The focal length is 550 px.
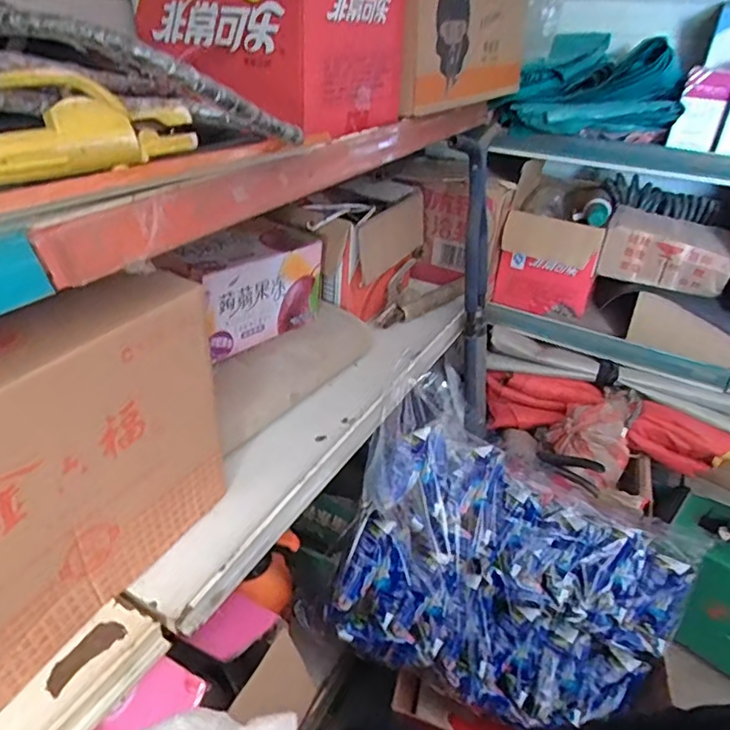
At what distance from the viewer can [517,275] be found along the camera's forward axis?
1.274 meters

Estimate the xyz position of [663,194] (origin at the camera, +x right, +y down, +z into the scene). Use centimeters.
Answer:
(67.5, -38.5, 124.5)

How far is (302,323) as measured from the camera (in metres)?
0.937

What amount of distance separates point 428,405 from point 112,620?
1.654 ft

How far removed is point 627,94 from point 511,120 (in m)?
0.213

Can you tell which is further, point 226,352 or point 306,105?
point 226,352

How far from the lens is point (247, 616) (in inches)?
27.22

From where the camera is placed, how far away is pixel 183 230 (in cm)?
45.4

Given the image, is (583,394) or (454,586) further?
(583,394)

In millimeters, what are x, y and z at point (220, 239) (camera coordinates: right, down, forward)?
(-219, -191, 840)

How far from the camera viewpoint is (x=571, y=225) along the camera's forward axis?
1146 millimetres

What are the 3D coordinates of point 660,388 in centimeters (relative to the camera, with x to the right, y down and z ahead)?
(62.1, 4.9, 115.9)

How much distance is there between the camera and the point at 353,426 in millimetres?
811

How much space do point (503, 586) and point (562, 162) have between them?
34.62 inches

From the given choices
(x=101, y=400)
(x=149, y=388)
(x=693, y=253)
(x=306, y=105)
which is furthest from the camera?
(x=693, y=253)

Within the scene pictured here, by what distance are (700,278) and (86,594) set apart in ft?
3.760

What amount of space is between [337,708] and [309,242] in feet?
2.554

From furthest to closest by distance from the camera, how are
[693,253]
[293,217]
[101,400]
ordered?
[693,253] > [293,217] > [101,400]

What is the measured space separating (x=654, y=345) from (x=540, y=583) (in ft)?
1.997

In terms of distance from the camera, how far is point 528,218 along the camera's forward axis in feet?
3.945

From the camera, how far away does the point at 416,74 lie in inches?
29.30

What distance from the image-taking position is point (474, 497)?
2.771 feet
